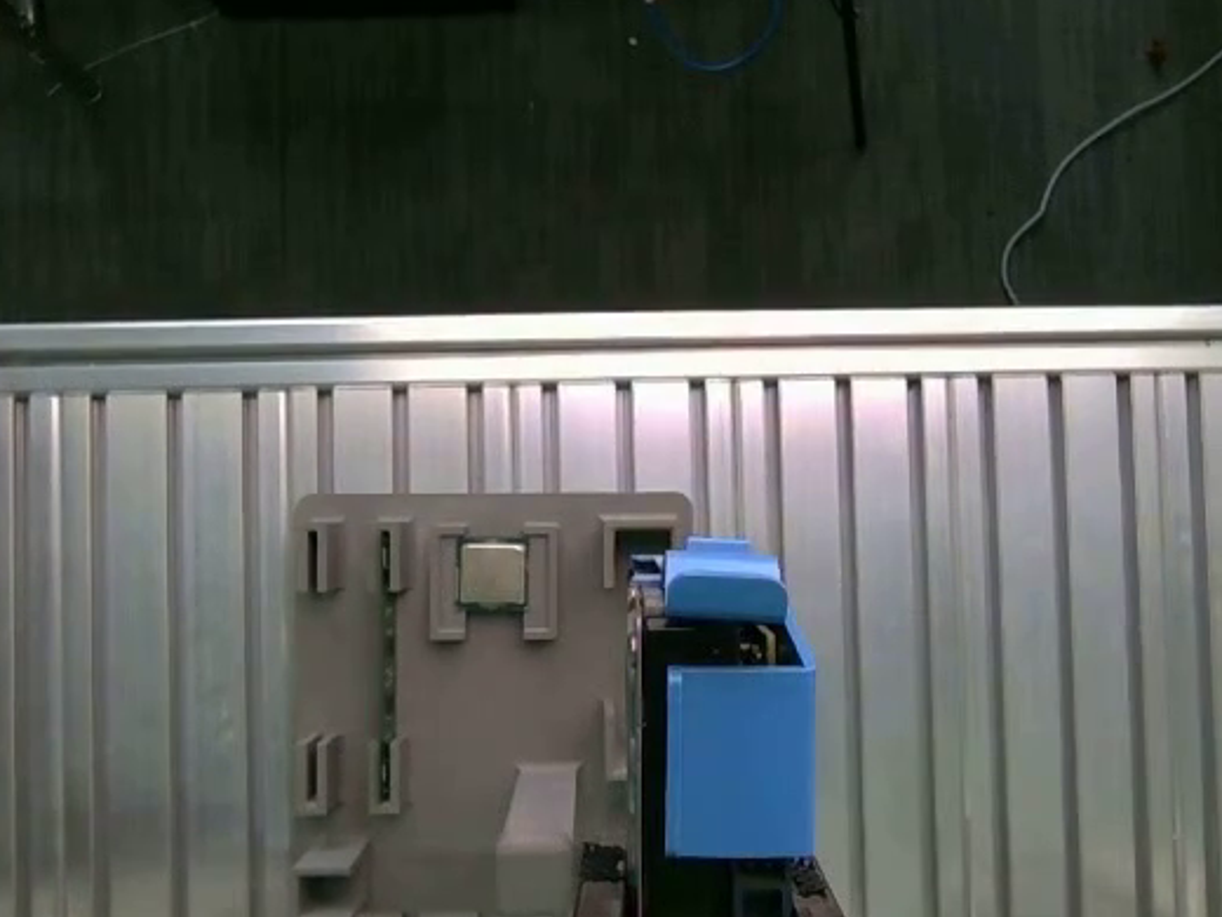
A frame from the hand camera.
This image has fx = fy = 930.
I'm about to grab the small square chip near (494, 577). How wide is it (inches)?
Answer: 1.3 inches.
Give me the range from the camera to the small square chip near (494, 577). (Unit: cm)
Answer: 47.2 centimeters.
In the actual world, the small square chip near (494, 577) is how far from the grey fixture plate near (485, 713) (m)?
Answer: 0.072 meters.
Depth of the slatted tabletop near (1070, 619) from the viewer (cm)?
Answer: 50.8 centimeters.
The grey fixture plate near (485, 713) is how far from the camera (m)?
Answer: 0.481 meters.
